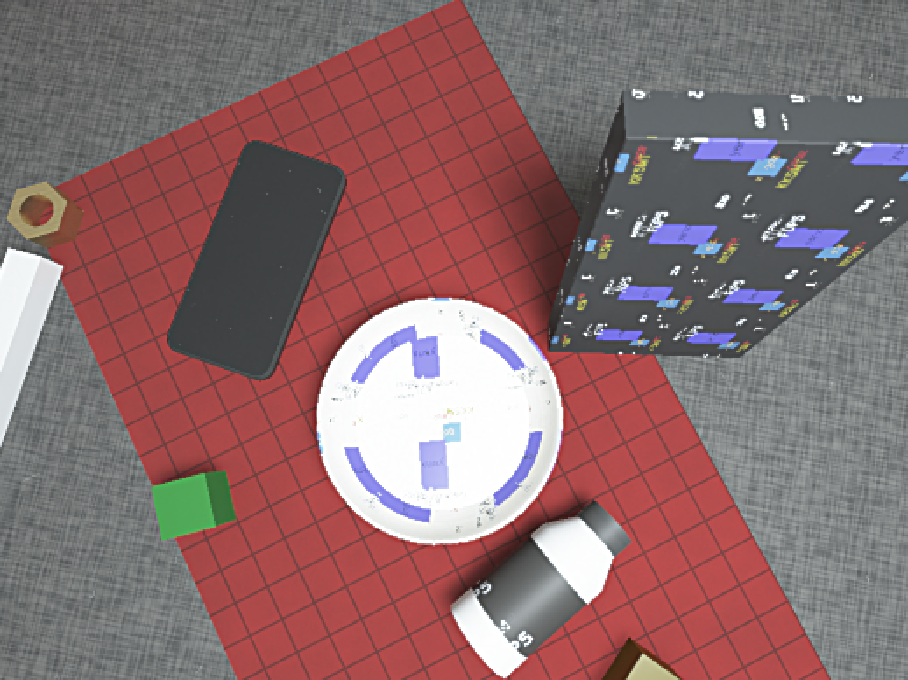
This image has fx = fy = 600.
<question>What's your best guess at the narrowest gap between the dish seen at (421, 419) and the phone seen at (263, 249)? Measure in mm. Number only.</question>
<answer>46</answer>
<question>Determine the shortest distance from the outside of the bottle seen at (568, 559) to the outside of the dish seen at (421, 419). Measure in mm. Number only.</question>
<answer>17</answer>
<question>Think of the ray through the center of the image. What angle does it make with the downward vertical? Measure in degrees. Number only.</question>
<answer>10</answer>
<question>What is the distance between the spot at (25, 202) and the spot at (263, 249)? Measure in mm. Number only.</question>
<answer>145</answer>
